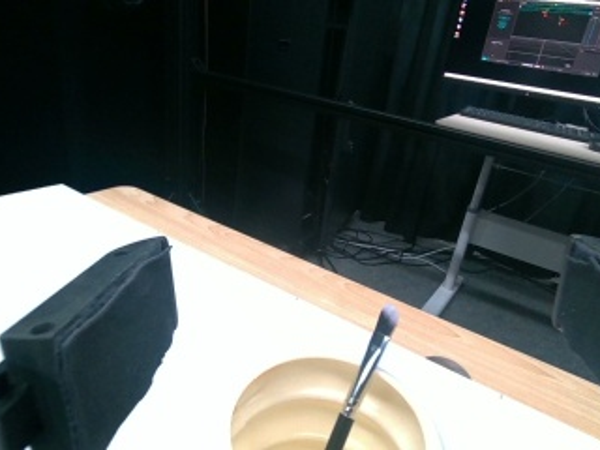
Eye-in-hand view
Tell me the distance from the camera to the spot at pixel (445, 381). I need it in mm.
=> 329
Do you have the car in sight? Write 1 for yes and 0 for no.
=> 0
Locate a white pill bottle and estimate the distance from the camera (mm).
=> No white pill bottle in this image.
